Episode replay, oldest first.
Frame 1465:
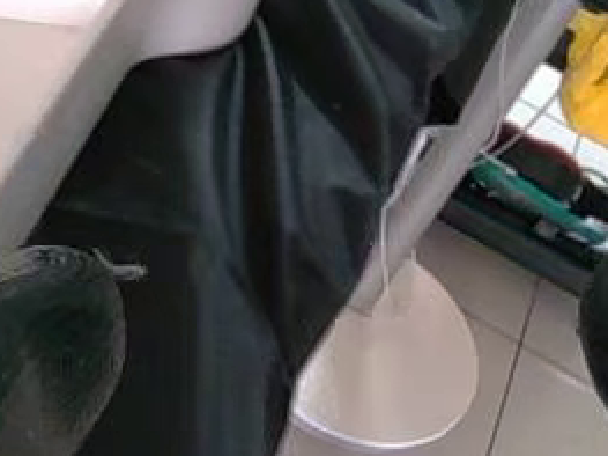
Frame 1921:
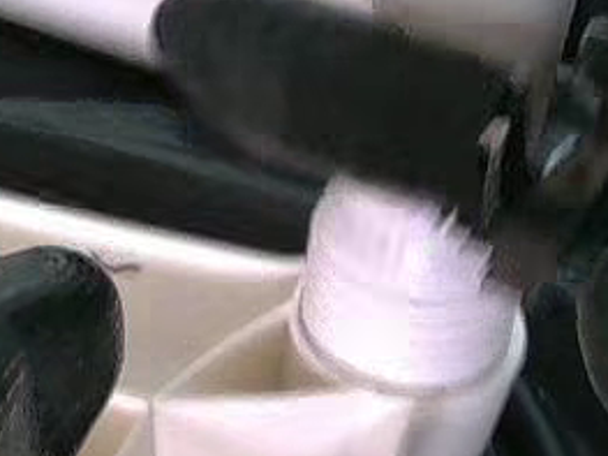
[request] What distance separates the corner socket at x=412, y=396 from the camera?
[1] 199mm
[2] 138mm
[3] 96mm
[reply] [1]
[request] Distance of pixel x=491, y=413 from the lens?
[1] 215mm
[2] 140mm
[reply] [1]
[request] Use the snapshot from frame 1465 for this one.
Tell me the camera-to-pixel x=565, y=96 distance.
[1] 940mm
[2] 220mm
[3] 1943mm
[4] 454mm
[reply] [1]
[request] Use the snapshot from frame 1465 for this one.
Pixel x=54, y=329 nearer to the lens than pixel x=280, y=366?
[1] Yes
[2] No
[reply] [1]
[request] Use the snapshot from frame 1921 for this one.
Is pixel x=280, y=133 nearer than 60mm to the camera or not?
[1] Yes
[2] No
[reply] [2]
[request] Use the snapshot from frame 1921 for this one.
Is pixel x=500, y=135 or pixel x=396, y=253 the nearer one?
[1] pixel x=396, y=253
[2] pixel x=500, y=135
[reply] [2]
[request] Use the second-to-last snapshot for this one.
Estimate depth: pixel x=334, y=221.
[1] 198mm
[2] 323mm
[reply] [1]
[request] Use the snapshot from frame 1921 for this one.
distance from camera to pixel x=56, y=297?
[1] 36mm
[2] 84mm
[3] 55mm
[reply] [2]
